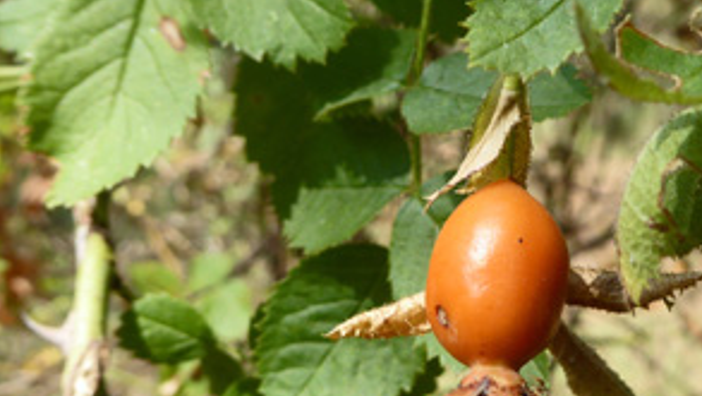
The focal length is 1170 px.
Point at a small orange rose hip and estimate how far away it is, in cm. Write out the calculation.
Location: (497, 277)
Edges: (485, 363), (511, 181)
Apparent size = √((511 - 485)² + (363 - 181)²) = 184 px
Real size ≈ 1.6 cm
Depth = focal length × real size / apparent size = 1170 × 1.6 / 184 = 10.2 cm
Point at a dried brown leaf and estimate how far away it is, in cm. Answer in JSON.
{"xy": [616, 294], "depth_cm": 10.5}
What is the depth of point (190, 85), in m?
0.143
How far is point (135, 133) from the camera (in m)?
0.141
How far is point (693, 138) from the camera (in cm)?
9.5
